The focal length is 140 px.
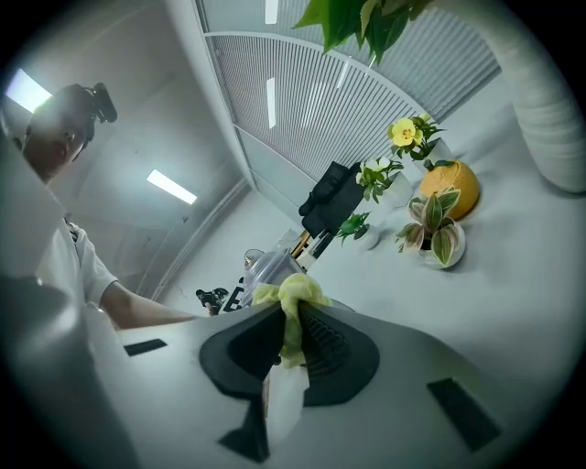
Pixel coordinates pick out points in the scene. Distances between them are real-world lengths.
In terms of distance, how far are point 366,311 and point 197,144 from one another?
2916 millimetres

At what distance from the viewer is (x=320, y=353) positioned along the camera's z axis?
76 millimetres

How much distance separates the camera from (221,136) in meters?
2.078

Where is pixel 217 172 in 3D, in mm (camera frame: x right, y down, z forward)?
(-1636, -1336, 2682)

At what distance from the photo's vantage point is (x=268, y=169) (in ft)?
6.540

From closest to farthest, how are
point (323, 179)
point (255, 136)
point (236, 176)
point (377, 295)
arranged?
1. point (377, 295)
2. point (323, 179)
3. point (255, 136)
4. point (236, 176)

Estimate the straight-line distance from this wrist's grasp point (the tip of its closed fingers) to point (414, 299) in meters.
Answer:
0.168

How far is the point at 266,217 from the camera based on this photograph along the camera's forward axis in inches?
140.84

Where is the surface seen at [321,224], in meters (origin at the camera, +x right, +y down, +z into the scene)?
(0.332, -0.095, 1.515)

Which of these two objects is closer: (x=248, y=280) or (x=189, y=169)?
(x=248, y=280)

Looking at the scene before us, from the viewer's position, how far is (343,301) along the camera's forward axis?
25.9 centimetres

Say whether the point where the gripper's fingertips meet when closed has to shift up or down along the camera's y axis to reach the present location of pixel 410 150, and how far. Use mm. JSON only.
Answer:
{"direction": "up", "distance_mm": 222}

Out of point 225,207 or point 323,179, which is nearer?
point 323,179

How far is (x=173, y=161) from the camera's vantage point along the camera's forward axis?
1730mm

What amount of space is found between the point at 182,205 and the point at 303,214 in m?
2.623

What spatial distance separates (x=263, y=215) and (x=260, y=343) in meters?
3.624

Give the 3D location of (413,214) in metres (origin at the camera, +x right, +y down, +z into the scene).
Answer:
(0.146, -0.022, 0.134)

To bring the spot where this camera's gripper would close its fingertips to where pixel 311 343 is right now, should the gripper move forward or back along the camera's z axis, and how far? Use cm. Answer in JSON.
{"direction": "back", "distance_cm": 2.0}

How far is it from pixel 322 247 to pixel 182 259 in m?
3.895

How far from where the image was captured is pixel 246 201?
11.832 ft

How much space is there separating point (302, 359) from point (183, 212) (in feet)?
11.710

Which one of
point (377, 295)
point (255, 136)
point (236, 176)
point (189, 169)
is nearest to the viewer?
point (377, 295)

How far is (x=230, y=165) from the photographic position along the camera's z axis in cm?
282.0

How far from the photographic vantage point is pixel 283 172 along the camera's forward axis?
69.56 inches

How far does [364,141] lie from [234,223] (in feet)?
11.355

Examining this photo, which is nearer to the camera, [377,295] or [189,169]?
[377,295]

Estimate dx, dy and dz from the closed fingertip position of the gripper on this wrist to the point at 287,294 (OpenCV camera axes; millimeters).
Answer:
(4, -6, -5)
